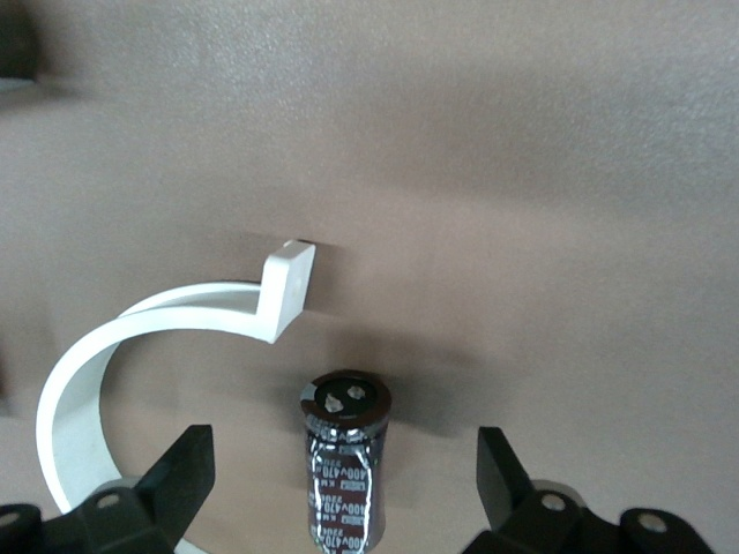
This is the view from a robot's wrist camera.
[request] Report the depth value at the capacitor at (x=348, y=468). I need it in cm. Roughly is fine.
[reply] 14
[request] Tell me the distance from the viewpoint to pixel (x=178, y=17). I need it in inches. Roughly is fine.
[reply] 5
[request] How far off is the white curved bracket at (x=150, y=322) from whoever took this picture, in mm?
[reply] 135
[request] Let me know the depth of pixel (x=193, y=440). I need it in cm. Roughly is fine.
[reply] 14
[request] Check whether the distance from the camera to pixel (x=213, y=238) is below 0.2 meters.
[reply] Yes.
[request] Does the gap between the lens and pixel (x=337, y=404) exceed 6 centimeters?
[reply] Yes.
